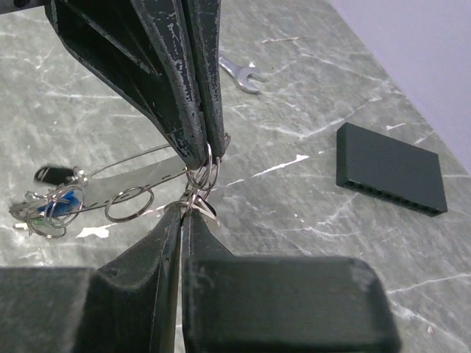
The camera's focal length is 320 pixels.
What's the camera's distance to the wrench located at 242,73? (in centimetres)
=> 50.3 centimetres
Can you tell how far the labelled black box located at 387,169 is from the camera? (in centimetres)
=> 45.4 centimetres
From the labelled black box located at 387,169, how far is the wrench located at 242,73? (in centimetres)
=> 25.7 centimetres
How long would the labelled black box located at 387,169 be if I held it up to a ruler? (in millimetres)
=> 163 millimetres
